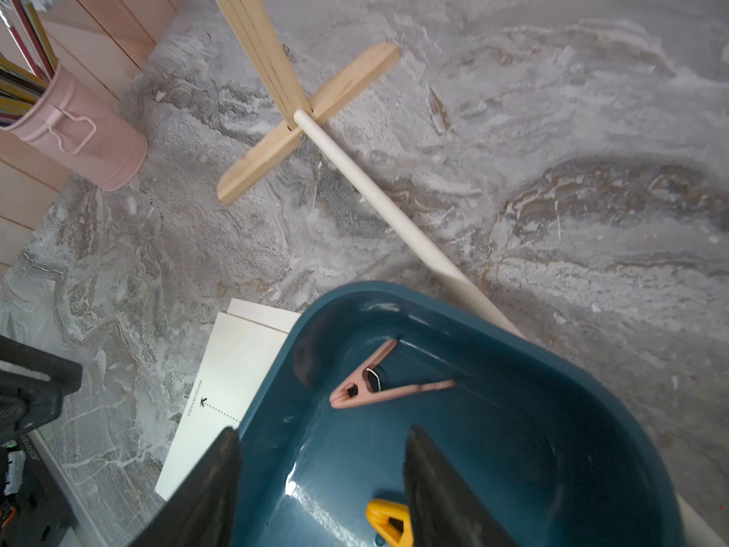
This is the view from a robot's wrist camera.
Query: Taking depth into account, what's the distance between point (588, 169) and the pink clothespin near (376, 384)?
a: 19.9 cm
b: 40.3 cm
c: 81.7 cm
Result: a
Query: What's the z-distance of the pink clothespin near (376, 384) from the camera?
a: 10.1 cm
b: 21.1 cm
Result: b
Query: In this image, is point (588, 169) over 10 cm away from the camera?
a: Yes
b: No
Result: a
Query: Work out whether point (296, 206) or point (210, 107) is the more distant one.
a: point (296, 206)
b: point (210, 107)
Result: b
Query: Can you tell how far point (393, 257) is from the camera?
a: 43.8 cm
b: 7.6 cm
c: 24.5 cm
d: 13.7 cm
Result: c
